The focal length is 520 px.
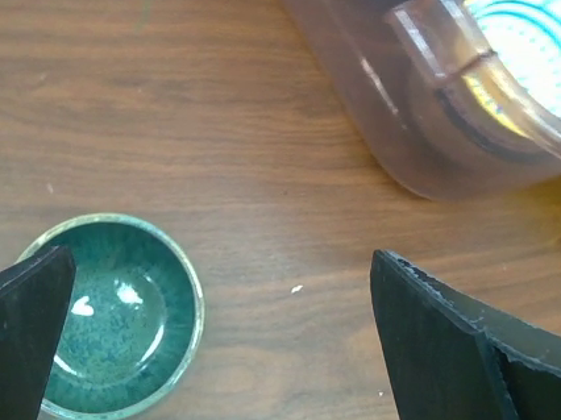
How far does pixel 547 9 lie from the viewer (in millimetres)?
365

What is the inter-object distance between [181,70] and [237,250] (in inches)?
5.41

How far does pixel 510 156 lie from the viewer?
29.3 centimetres

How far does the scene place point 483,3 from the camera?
352 millimetres

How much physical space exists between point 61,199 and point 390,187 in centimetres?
23.7

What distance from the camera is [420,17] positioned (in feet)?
0.82

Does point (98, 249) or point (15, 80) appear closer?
point (98, 249)

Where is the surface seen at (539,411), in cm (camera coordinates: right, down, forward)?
(3.3, 2.6, 7.0)

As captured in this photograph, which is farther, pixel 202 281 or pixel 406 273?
pixel 202 281

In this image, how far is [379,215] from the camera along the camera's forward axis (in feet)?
1.27

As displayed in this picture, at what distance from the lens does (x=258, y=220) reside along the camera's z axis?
355mm

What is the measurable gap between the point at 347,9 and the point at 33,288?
27.3 centimetres

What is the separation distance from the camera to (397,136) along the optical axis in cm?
35.1

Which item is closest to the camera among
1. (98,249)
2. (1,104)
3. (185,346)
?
(185,346)

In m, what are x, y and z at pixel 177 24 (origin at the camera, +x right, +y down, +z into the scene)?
(-0.078, -0.140, 0.374)

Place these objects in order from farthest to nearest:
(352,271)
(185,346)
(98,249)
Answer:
(352,271) > (98,249) > (185,346)

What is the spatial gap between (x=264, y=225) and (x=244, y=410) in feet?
0.39

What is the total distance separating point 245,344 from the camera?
0.33 m

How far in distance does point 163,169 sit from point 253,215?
69 mm

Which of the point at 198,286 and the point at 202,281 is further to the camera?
the point at 202,281

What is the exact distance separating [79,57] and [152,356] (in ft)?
0.68

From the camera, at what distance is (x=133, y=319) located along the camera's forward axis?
0.30 meters

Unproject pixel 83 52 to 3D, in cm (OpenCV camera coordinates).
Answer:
(-13.8, -11.0, 34.4)
